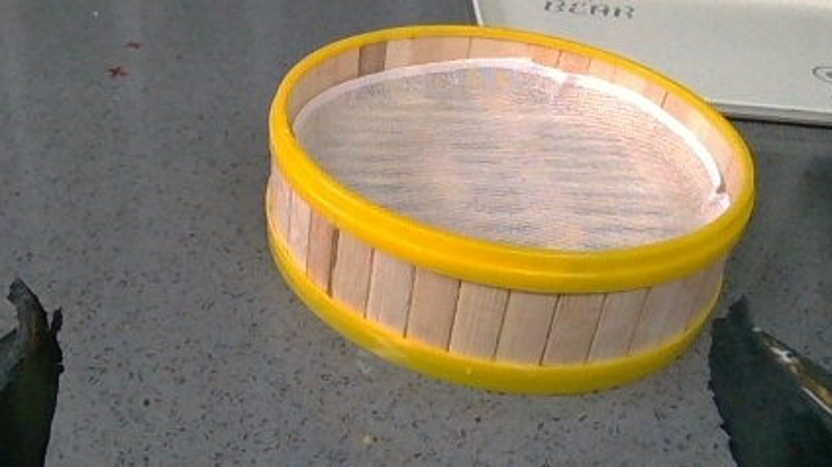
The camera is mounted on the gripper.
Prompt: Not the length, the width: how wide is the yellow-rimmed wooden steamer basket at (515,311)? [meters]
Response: 0.182 m wide.

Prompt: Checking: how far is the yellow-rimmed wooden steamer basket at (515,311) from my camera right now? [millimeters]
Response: Depth: 280 mm.

